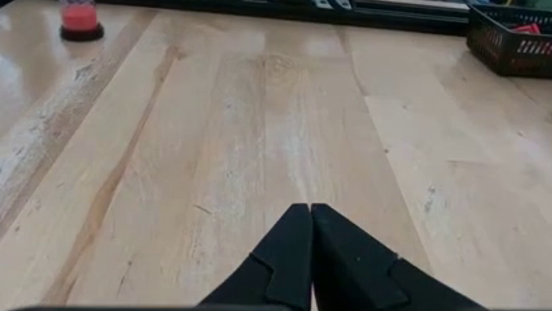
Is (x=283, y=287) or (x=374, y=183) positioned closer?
(x=283, y=287)

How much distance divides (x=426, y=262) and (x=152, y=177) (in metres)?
0.176

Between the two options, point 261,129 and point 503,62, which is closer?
point 261,129

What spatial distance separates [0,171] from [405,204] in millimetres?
262

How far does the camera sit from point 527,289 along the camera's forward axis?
23.5 centimetres

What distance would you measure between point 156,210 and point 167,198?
12mm

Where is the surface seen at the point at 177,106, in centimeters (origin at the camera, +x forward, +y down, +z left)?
(35.6, -4.2, 8.3)

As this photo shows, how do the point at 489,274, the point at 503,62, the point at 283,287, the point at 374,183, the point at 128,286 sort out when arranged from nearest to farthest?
the point at 283,287
the point at 128,286
the point at 489,274
the point at 374,183
the point at 503,62

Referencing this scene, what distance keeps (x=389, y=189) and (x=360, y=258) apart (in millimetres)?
231

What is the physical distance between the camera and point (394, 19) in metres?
0.578

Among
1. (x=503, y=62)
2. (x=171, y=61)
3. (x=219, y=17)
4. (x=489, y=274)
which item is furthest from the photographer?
(x=219, y=17)

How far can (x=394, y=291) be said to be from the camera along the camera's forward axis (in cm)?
6.3

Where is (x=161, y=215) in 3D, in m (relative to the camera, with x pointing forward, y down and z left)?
(0.251, 0.035, 0.068)

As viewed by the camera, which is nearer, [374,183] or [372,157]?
[374,183]

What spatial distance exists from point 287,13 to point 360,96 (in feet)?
0.725

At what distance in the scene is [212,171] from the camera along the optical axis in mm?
290

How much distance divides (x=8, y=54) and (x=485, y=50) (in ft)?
1.700

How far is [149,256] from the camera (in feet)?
0.739

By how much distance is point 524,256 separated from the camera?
10.08 inches

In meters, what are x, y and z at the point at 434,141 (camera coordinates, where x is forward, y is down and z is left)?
(0.354, -0.012, -0.130)

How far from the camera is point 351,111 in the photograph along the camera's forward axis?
1.253 ft

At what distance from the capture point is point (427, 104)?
407 mm

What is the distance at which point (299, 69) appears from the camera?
0.444 metres
